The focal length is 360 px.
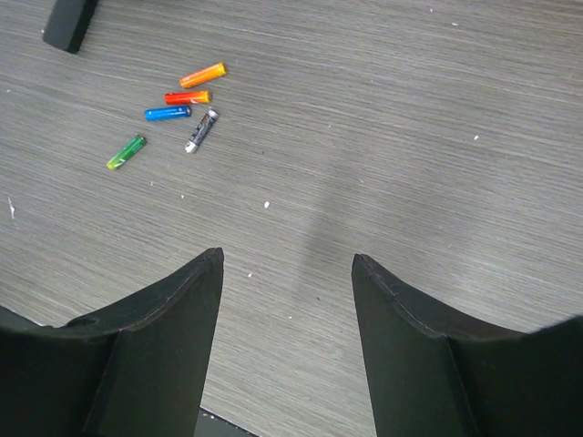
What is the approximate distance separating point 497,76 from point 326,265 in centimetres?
19.4

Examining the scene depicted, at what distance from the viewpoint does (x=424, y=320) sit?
0.079 meters

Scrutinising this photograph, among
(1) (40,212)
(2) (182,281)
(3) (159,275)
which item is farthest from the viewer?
(1) (40,212)

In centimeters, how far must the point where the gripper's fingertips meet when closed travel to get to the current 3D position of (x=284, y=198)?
15.6

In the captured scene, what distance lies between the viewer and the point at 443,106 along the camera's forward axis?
274mm

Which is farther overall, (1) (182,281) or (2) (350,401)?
(2) (350,401)

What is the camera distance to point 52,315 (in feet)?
1.158

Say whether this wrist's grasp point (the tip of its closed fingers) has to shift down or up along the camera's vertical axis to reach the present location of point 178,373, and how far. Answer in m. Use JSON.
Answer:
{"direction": "down", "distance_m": 0.023}

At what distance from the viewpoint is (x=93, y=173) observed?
0.346m

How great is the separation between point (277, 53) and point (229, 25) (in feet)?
0.179

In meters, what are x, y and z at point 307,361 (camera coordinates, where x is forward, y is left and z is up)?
(0.293, -0.012, -0.119)

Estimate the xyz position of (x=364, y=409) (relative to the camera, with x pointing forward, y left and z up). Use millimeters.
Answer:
(282, -57, -152)

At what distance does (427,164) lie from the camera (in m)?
0.275

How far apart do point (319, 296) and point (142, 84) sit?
0.256 m

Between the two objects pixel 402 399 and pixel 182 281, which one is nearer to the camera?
pixel 402 399

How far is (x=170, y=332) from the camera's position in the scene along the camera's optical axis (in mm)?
88

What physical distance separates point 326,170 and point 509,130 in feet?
0.457

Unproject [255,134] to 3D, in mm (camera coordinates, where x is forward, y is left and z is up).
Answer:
(309, 32, 73)

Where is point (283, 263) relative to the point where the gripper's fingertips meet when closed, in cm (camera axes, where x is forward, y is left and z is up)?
(15.1, 0.5, -2.0)

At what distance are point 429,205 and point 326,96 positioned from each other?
0.397 feet

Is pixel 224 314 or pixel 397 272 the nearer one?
pixel 397 272

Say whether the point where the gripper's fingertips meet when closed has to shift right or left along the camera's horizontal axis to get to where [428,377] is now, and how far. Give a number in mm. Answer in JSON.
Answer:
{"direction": "right", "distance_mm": 29}

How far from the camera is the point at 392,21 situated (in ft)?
0.933

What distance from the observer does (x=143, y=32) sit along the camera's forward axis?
0.337m

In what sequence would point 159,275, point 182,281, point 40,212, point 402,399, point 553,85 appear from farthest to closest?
point 40,212 > point 159,275 > point 553,85 > point 182,281 > point 402,399

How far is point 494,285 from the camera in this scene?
0.262 meters

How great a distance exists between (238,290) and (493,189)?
0.219 meters
